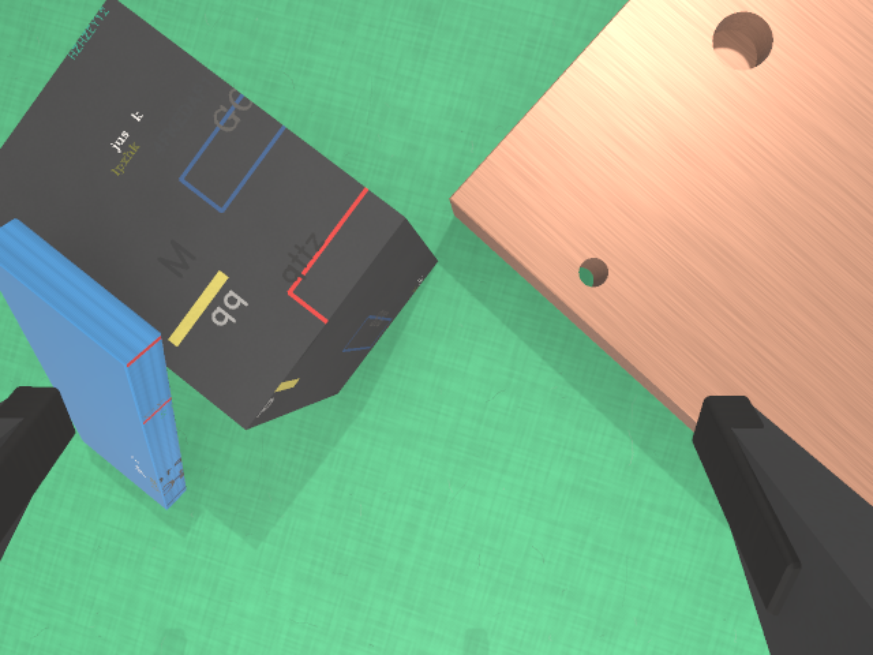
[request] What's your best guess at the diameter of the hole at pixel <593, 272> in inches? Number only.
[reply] 0.4
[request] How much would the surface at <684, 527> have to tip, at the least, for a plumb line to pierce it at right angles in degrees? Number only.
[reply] 0
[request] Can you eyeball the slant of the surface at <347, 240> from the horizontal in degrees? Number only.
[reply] 0
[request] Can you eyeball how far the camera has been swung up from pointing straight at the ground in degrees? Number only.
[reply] 5
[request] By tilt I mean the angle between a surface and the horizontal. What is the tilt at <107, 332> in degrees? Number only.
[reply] 35
